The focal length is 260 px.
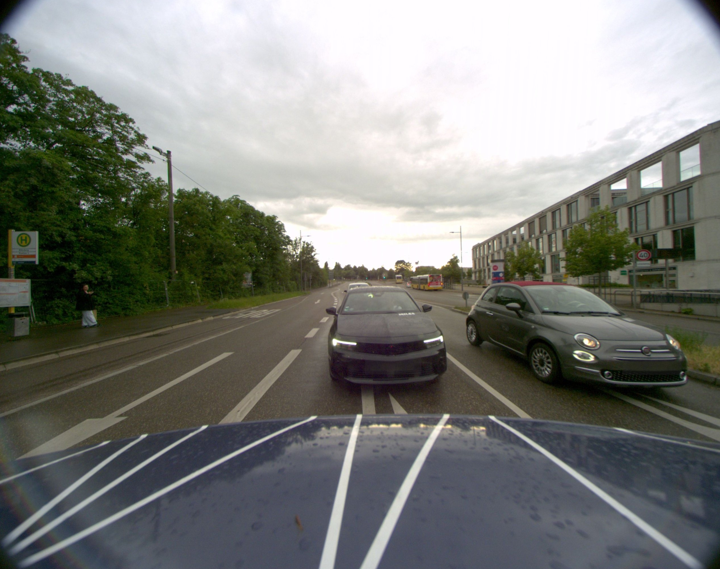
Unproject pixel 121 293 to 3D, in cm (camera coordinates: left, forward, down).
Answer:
(1306, 1410, 49)

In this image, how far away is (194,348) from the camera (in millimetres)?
7473

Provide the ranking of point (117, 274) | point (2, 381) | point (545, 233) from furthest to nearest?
point (545, 233), point (117, 274), point (2, 381)

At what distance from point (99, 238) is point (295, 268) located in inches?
1831

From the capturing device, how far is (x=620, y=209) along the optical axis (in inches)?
1295

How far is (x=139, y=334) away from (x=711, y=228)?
43101 millimetres

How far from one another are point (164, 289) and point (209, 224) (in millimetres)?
8660

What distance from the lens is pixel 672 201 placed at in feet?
88.7

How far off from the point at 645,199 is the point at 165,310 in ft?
160

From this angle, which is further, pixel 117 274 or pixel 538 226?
pixel 538 226

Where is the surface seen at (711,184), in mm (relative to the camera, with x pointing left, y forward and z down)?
(-32081, 23546, -9073)

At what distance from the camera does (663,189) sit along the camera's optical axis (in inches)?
1089

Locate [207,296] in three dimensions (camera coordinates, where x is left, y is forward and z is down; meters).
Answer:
(13.26, 22.41, 1.02)

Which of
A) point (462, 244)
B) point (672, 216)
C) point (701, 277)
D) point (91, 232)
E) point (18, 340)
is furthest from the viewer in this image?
point (462, 244)

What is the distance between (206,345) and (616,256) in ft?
79.7

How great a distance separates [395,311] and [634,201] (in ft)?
138

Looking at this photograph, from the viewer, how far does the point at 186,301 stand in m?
19.7

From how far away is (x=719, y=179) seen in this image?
23132 millimetres

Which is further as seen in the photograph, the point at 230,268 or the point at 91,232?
the point at 230,268

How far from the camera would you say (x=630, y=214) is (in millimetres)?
31914

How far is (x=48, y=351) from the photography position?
7039 millimetres

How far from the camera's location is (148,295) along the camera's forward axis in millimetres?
15778

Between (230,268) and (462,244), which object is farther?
(462,244)
